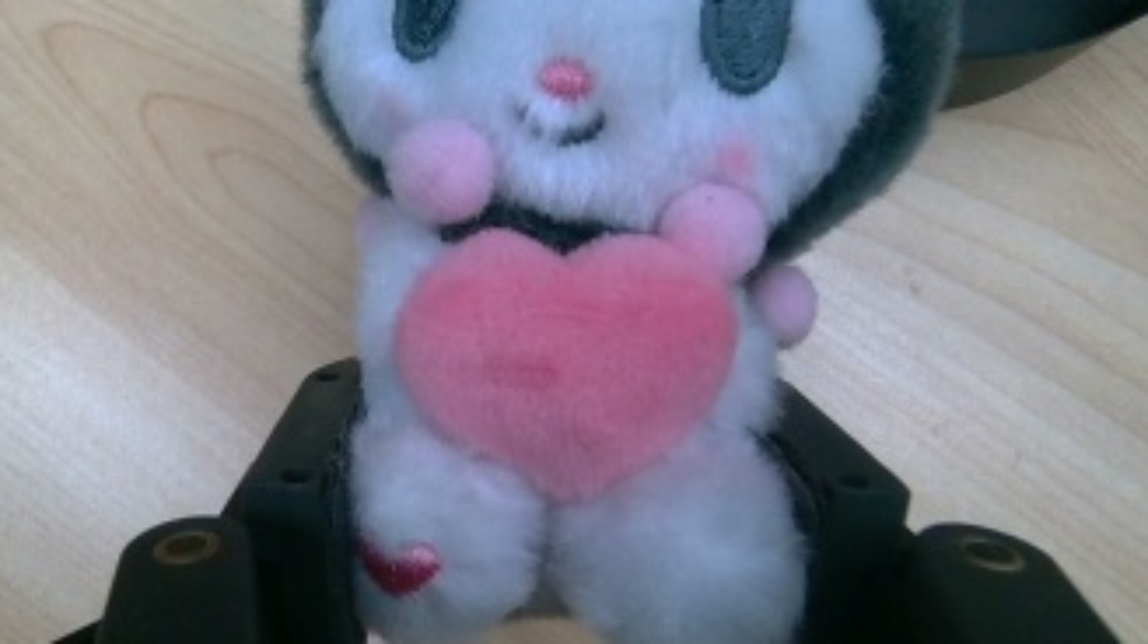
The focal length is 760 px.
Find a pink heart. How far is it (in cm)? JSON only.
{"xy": [565, 351], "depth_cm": 6.8}
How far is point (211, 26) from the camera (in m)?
0.181
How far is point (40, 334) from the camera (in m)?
0.176
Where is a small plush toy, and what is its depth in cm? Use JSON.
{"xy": [617, 131], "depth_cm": 6.8}
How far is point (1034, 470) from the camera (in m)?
0.179
